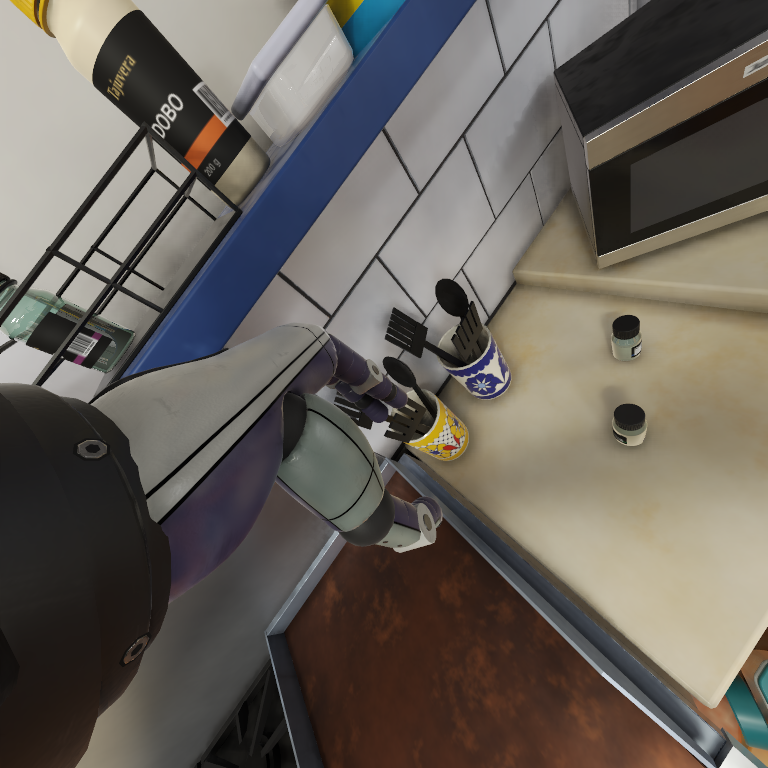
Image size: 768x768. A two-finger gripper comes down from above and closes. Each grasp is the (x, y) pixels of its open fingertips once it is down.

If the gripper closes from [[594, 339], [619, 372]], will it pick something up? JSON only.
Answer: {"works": false, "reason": "misses"}

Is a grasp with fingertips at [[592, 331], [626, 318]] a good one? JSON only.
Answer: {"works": false, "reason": "slips"}

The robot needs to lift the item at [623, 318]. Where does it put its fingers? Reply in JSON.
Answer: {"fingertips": [[606, 335], [647, 331]]}

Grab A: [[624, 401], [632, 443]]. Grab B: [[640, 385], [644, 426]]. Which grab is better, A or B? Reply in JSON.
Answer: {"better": "A", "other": "finger_hits_object"}

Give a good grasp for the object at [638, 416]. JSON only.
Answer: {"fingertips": [[606, 420], [653, 423]]}

